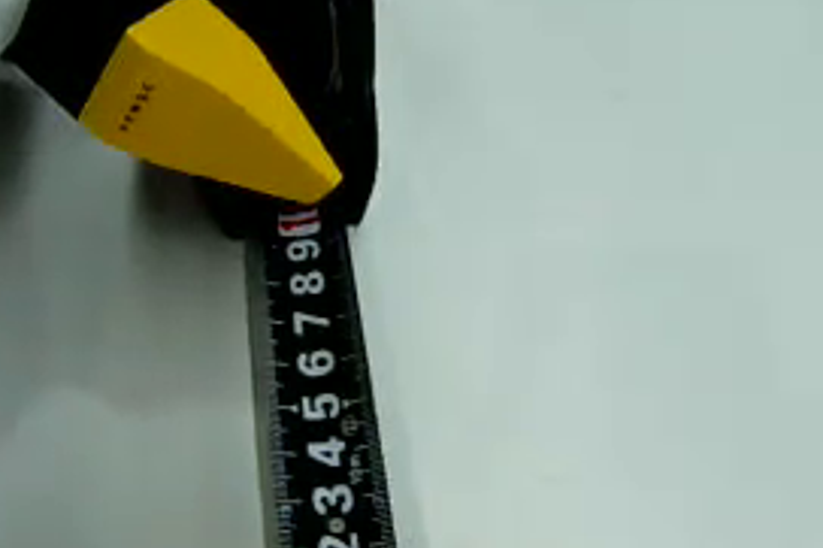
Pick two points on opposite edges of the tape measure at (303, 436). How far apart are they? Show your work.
Real size ≈ 2.1 cm
Edge pixels: (264, 442), (375, 427)
Apparent size = sqrt((375 - 264)^2 + (442 - 427)^2) = 112 px
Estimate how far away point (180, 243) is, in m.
0.166
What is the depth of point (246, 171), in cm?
12.3
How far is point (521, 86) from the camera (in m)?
0.184
